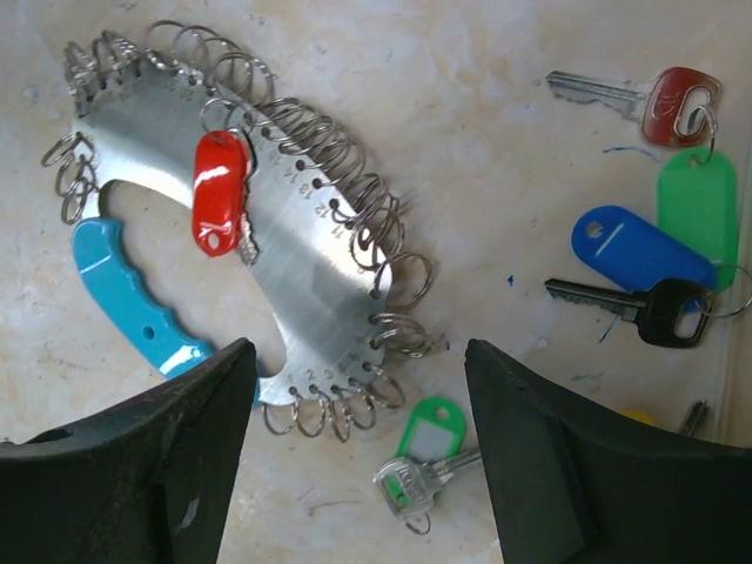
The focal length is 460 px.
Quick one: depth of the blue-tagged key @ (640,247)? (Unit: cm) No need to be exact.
15 centimeters.
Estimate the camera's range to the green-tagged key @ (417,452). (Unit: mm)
186 millimeters.
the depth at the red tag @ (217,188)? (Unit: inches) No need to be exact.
7 inches.
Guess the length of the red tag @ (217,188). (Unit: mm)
48 millimeters.
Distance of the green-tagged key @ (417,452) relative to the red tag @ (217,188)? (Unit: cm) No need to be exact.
13 centimeters.
